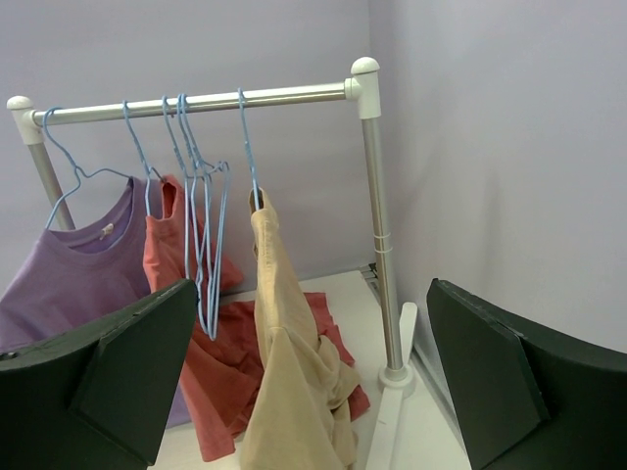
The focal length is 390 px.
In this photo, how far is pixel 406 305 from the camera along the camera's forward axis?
75.0 centimetres

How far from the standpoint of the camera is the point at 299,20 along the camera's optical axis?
696 millimetres

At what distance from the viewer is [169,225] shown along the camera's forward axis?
57.3 centimetres

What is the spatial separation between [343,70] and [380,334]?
20.25 inches

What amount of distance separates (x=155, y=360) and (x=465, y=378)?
0.091 m

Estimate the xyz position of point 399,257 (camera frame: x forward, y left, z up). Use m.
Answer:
(0.794, -0.183, -0.048)

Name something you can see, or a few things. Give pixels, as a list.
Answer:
- hanger (247, 147)

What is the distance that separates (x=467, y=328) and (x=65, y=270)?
573mm

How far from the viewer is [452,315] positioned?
122mm

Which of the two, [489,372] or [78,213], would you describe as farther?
[78,213]

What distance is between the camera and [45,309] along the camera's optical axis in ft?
1.660

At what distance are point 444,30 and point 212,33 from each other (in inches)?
16.17

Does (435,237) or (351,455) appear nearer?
(351,455)

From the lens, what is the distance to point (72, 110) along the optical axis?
0.506 meters

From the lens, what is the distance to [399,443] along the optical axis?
0.535 m

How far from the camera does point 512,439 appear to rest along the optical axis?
86 millimetres

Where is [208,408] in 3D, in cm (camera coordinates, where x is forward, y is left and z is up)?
(44.9, 11.9, -20.5)

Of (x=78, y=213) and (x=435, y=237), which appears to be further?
(x=78, y=213)
